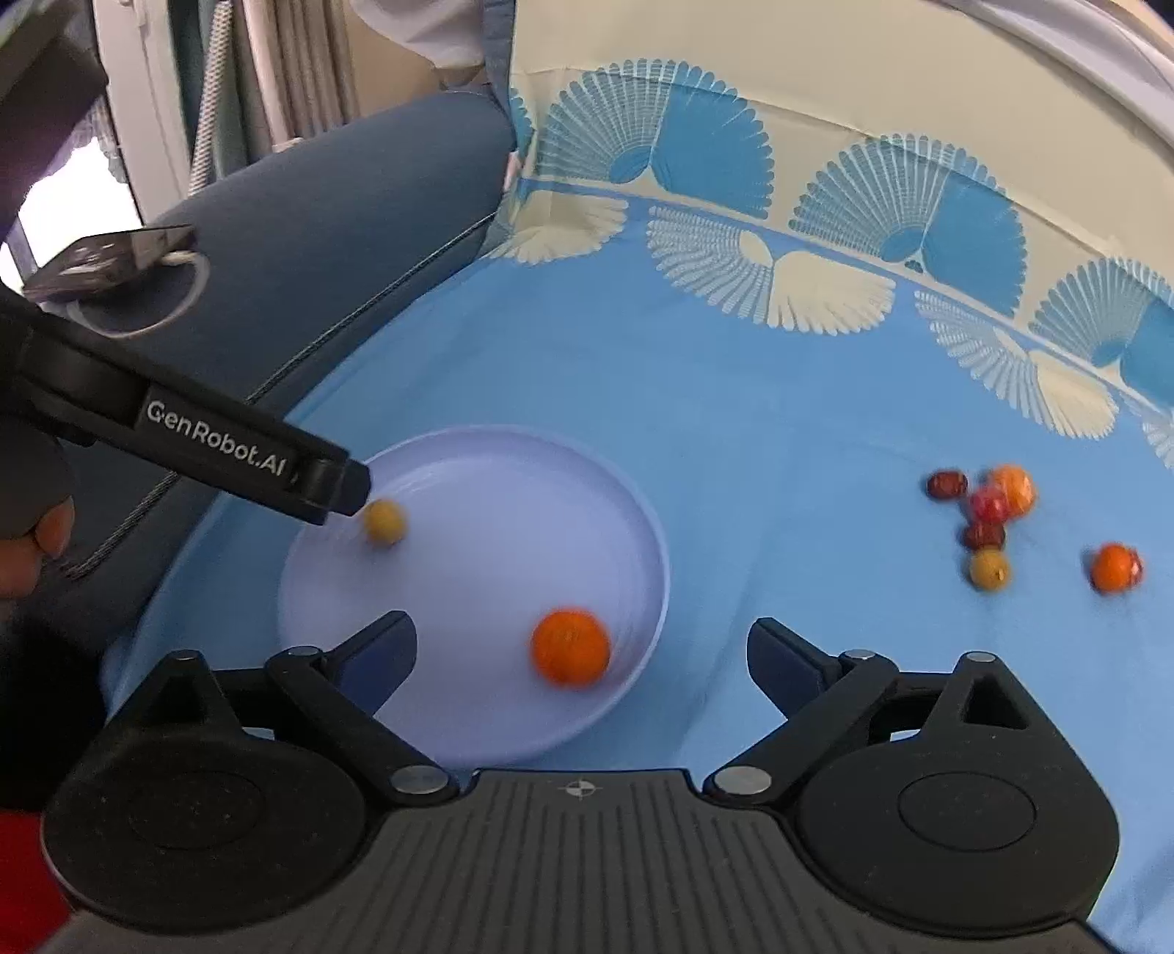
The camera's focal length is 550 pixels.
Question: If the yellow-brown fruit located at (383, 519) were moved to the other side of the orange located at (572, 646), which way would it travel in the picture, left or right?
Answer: right

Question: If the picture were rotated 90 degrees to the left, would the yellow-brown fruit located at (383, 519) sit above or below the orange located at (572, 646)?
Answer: below

